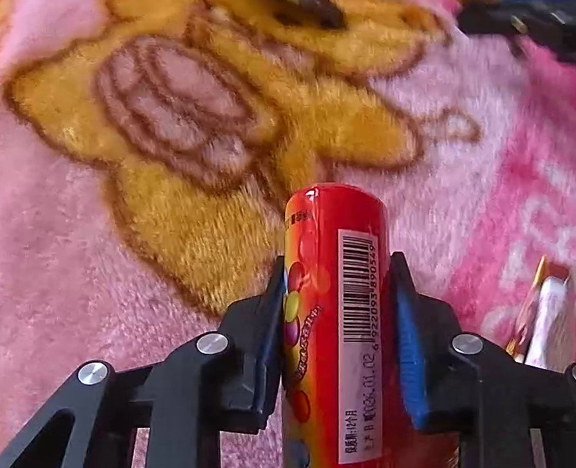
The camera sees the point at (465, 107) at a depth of seventeen centimetres.
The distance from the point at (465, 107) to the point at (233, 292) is fourteen centimetres.
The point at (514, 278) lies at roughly fourteen centimetres from the camera.
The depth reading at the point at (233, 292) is thirteen centimetres.
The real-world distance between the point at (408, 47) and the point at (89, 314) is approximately nineteen centimetres.
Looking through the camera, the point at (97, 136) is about fifteen centimetres away.
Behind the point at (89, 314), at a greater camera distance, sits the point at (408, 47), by six centimetres.
